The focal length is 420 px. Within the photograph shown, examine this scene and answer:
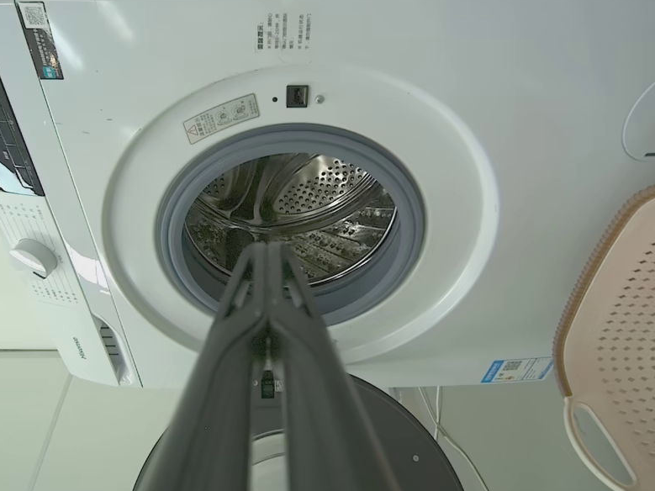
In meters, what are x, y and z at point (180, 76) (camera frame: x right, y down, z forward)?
(-0.137, -0.157, 0.367)

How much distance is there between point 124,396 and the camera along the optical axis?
1.17 meters

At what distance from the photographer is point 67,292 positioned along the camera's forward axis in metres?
0.53

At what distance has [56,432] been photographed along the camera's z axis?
107.6 cm

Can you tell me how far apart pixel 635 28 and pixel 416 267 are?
33.8 cm

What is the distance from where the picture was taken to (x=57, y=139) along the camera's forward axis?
0.39 m

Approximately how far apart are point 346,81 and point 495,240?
28.5cm

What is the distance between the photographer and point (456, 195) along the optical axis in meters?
0.52

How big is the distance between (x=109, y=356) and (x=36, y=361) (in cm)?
89.6

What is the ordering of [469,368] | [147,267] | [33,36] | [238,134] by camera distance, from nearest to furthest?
1. [33,36]
2. [238,134]
3. [147,267]
4. [469,368]

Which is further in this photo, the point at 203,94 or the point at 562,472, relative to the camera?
the point at 562,472

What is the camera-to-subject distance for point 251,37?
0.35 meters

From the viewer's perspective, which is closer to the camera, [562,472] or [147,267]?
[147,267]

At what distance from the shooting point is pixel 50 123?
0.38 metres

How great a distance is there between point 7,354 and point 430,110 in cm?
152.2

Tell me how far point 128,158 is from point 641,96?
53.5cm

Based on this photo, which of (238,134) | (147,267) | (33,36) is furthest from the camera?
(147,267)

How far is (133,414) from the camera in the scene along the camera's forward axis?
1.13 meters

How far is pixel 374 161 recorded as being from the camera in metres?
0.48

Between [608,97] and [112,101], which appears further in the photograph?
[608,97]

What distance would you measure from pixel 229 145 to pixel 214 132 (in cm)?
2.2

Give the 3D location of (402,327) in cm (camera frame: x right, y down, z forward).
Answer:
(11.2, 12.7, 68.2)

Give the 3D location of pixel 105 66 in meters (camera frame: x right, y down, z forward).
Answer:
(-0.203, -0.165, 0.351)
